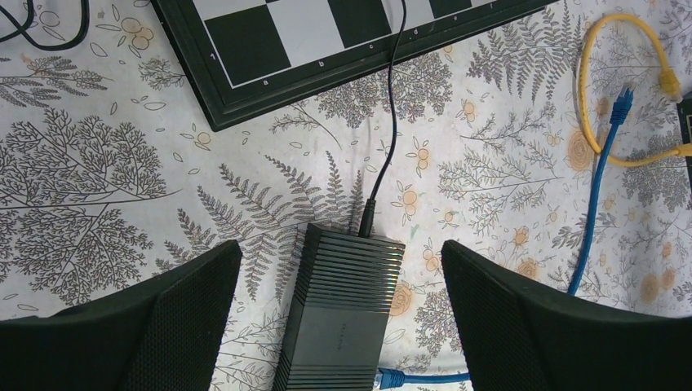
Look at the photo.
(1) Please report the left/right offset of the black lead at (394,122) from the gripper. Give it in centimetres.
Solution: Best guess: 3 cm to the right.
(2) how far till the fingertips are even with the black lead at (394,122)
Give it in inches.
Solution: Roughly 4 in ahead of the tips.
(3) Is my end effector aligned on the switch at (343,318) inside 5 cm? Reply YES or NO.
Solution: NO
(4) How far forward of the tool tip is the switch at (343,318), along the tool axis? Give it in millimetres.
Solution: Looks like 7 mm.
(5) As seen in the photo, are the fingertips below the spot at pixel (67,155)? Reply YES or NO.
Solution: YES.
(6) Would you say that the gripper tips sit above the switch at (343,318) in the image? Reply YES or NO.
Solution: YES.
